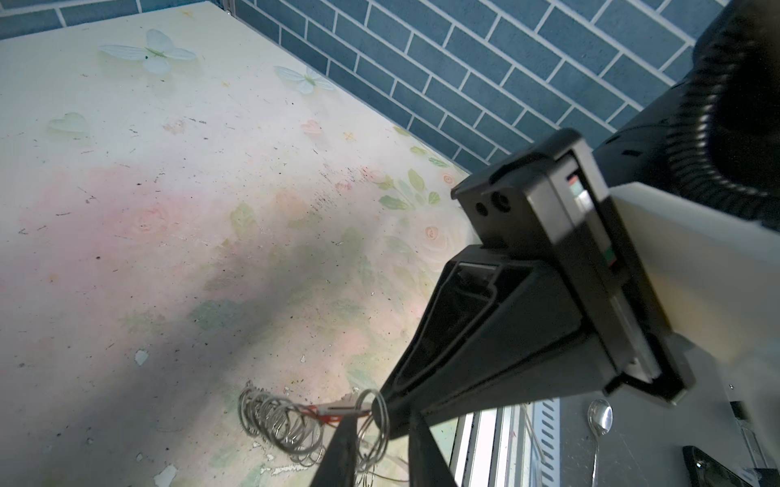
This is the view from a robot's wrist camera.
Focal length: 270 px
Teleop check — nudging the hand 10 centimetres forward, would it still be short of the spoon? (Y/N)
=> Y
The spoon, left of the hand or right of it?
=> right
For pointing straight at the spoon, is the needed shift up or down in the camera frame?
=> down
